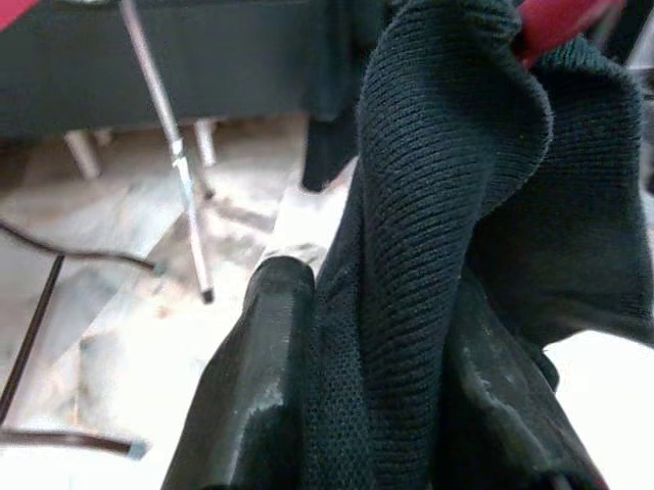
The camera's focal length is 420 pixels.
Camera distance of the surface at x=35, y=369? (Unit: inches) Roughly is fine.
33 inches.

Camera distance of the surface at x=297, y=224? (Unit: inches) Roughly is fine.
45 inches.

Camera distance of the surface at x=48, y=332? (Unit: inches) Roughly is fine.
36 inches.

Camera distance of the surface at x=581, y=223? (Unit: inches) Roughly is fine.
3 inches.

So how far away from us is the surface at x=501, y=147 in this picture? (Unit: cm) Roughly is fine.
The surface at x=501, y=147 sits about 6 centimeters away.

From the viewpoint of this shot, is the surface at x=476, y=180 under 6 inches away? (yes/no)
Yes

